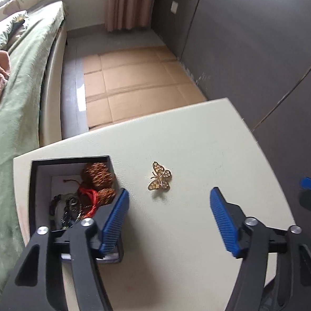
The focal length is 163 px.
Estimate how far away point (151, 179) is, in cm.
22.8
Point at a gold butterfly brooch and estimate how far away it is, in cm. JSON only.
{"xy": [159, 180], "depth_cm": 22.6}
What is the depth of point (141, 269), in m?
0.169
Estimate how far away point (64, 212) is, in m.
0.168
